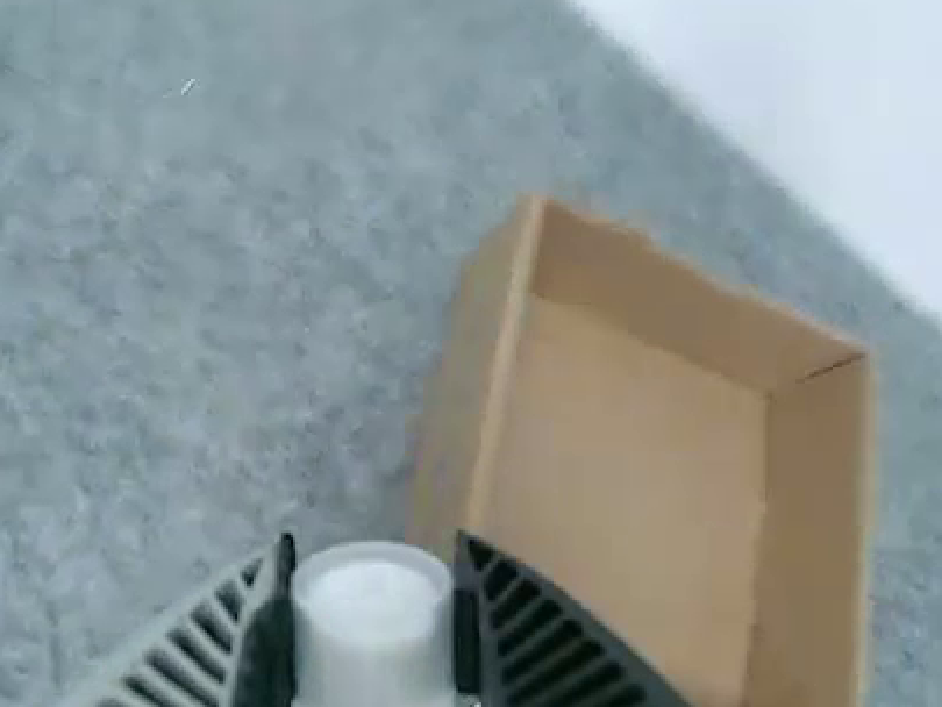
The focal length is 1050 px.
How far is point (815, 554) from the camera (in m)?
0.368
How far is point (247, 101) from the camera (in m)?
0.332
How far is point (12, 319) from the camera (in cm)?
29.1
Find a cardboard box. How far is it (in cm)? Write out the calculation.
Pixel: (791, 477)
Edges: (440, 364), (866, 572)
Size in the image = sqrt((866 - 440)^2 + (572 - 364)^2) = 474 px
Actual size ≈ 16.0 cm
Depth = focal length * actual size / size in the image = 1050 * 16.0 / 474 = 35.4 cm
